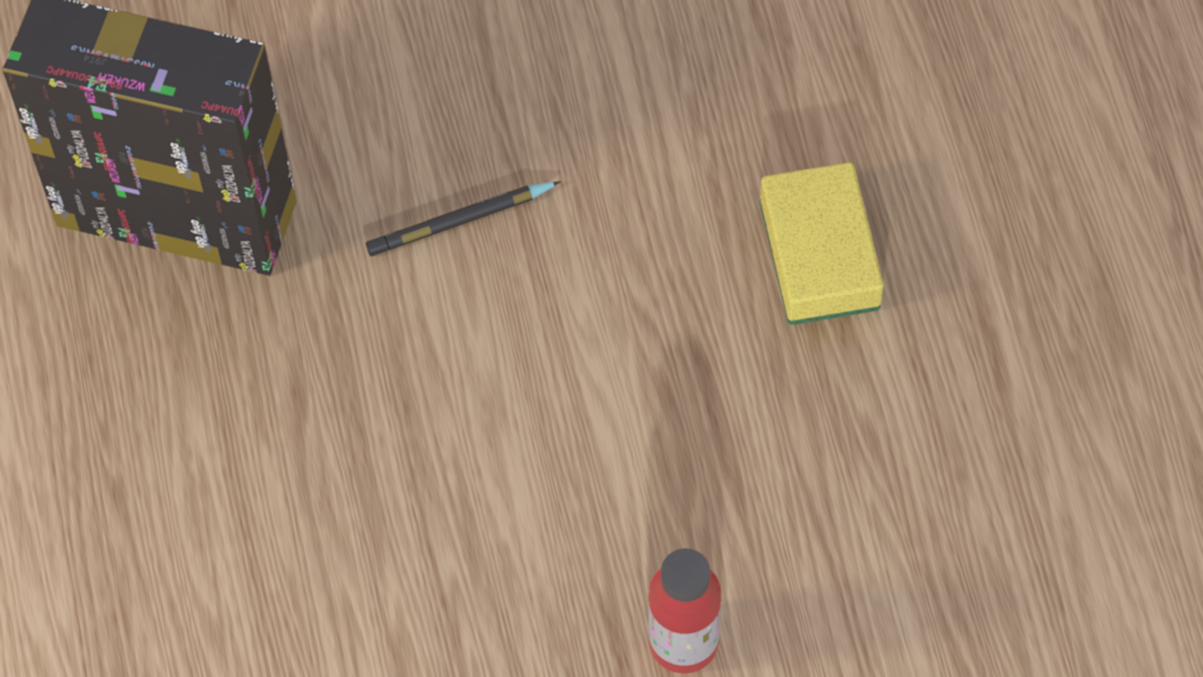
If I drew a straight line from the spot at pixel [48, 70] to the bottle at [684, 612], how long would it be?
About 1.7 ft, straight-line.
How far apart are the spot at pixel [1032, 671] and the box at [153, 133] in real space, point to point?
roughly 2.1 ft
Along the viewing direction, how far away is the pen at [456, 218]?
Close to 7.1 ft.
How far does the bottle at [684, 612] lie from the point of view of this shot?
Around 6.4 ft.
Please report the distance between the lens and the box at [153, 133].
About 6.6 ft from the camera.
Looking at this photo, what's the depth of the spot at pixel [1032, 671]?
About 6.7 ft.
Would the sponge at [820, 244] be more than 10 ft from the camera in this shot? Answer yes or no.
No.
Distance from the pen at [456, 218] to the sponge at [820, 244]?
Straight line: 0.8 ft.
